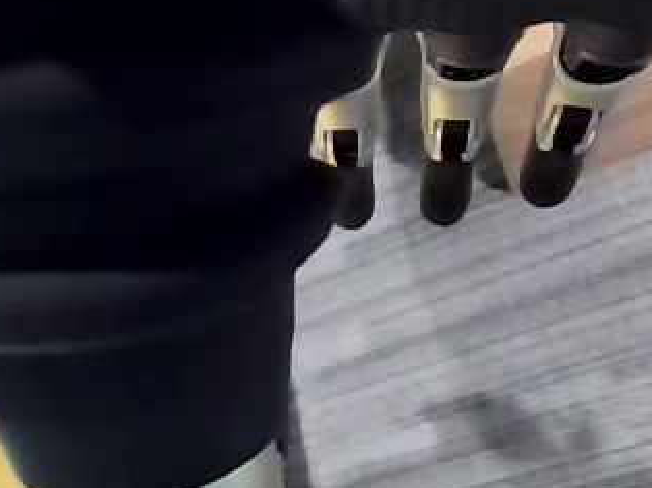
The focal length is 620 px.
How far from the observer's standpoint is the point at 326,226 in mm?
60

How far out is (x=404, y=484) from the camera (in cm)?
61.4

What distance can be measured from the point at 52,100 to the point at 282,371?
3.0 cm

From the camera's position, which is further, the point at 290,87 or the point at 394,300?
the point at 394,300

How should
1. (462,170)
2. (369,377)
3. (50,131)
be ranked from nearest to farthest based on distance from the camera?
(50,131), (462,170), (369,377)

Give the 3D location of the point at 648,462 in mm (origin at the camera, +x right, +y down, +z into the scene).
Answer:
(295, 196, 532)

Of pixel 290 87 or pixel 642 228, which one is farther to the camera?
pixel 642 228

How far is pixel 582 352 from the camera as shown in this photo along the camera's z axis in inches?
23.39

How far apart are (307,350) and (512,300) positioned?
0.238 m

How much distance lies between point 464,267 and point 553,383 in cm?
15.8

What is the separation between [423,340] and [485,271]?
0.323 feet

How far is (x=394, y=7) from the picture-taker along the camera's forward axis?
66 mm

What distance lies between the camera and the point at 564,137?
158mm

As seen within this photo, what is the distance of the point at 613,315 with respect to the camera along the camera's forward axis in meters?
0.596

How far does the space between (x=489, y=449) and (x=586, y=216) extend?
0.260 metres

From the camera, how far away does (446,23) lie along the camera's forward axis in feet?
0.236

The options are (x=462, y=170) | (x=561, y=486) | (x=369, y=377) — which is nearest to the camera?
(x=462, y=170)

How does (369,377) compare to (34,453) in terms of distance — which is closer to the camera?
(34,453)

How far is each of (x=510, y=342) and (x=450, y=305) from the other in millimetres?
77

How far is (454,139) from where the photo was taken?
16.1 centimetres

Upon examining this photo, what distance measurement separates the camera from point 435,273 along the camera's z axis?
27.20 inches

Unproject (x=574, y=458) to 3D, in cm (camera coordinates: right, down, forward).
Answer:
(23.6, 20.1, 55.9)

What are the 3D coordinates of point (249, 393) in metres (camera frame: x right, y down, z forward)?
(-0.007, 0.013, 0.055)
